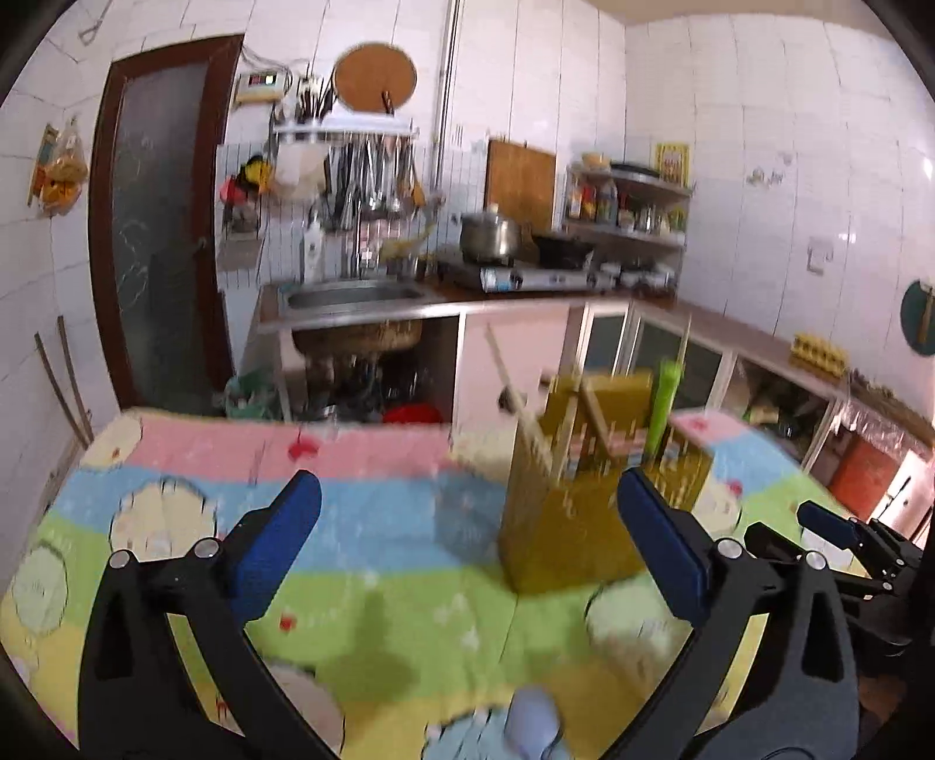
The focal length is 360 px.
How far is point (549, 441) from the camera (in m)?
0.281
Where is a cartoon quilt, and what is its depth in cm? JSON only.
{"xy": [394, 632], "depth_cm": 21.5}
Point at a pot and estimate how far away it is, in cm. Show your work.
Location: (488, 235)
Opposite edges: (461, 231), (520, 236)
Span in the image = sqrt((520 - 461)^2 + (236 - 231)^2) = 59 px
Actual span ≈ 22.8 cm
Distance from the camera = focal length * actual span / span in the image = 360 * 22.8 / 59 = 139.1 cm
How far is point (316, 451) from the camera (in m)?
0.393
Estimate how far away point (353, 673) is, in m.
0.177
